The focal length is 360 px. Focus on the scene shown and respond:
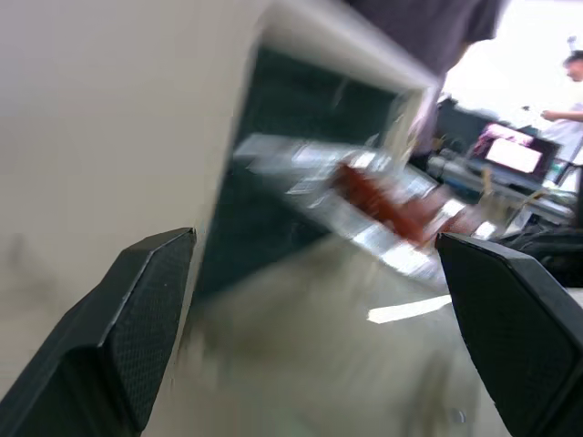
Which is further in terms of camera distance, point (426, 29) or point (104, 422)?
point (426, 29)

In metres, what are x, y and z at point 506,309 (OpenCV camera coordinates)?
(0.044, 0.018, 0.072)

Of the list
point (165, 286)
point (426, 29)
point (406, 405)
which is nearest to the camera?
point (165, 286)

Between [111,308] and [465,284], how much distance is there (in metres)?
0.079

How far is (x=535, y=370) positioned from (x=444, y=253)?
0.134 feet

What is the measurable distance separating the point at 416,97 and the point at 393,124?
37 millimetres

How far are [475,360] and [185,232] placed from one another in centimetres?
8.0

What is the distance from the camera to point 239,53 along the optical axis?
4.84 inches

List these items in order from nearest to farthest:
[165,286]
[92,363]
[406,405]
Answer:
[92,363] < [165,286] < [406,405]

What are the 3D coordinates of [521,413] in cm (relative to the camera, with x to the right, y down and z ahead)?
(4.4, 3.7, 6.7)

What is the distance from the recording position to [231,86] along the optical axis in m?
0.126

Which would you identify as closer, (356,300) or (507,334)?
(507,334)

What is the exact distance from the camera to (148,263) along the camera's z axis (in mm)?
72

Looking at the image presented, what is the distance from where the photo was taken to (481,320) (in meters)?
0.080

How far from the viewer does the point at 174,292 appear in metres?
0.085

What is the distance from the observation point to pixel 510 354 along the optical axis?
0.070 meters

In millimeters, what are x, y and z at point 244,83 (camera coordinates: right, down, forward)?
(-16, -48, 125)

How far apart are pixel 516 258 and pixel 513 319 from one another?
0.014 m

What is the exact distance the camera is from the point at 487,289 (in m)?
0.079

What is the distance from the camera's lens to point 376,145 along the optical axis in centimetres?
38.8

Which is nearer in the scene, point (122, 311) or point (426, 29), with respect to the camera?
point (122, 311)

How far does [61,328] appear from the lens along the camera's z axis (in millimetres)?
62

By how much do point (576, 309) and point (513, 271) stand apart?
12 millimetres
